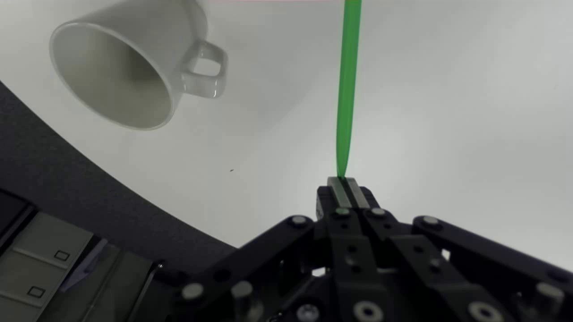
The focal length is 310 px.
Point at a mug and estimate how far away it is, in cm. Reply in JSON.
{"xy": [154, 37], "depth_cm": 20.9}
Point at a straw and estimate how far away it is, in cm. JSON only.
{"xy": [348, 84], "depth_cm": 16.0}
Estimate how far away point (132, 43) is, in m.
0.191
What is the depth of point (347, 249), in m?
0.095
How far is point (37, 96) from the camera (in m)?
0.412
